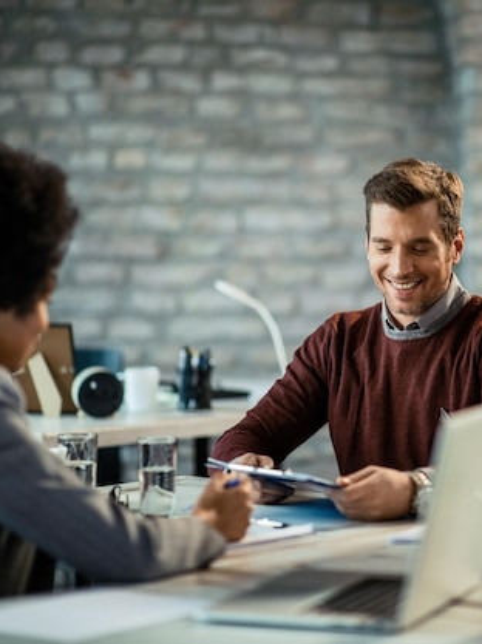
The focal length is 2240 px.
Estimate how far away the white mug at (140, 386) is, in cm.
420.1
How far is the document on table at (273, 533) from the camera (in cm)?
278.8
